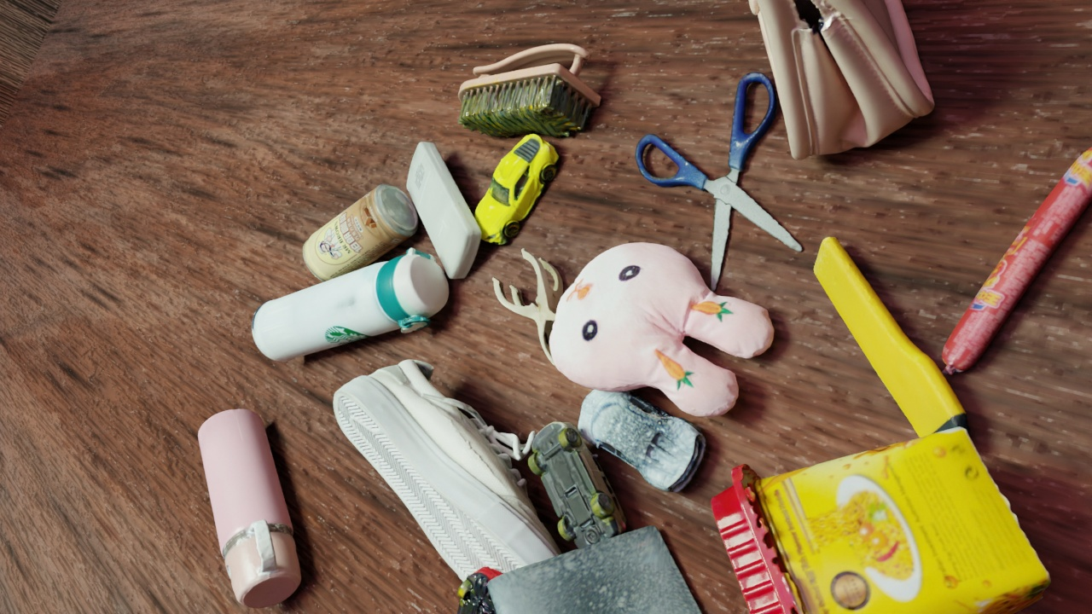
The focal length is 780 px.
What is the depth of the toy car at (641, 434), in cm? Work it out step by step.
Edge pixels: (580, 408), (698, 467)
Real span ≈ 9.0 cm
Span in pixels = √((698 − 580)² + (467 − 408)²) = 132 px
Distance = focal length × real span ÷ span in pixels = 780 × 9.0 ÷ 132 = 53.2 cm
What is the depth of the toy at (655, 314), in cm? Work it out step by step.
Edge pixels: (564, 291), (738, 397)
Real span ≈ 14.1 cm
Span in pixels = √((738 − 564)² + (397 − 291)²) = 204 px
Distance = focal length × real span ÷ span in pixels = 780 × 14.1 ÷ 204 = 53.9 cm
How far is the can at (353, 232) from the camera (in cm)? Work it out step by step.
Edge pixels: (309, 270), (410, 200)
Real span ≈ 12.5 cm
Span in pixels = √((410 − 309)² + (270 − 200)²) = 123 px
Distance = focal length × real span ÷ span in pixels = 780 × 12.5 ÷ 123 = 79.3 cm
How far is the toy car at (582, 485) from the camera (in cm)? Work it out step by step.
Edge pixels: (544, 426), (600, 541)
Real span ≈ 8.9 cm
Span in pixels = √((600 − 544)² + (541 − 426)²) = 128 px
Distance = focal length × real span ÷ span in pixels = 780 × 8.9 ÷ 128 = 54.2 cm
